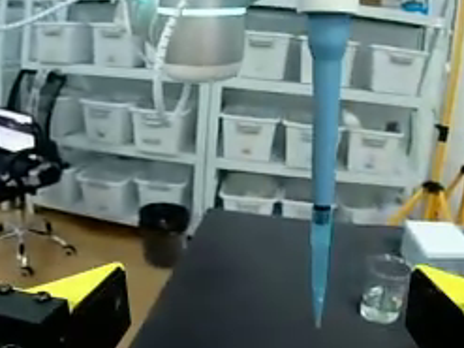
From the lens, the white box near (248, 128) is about 2.0 meters away.
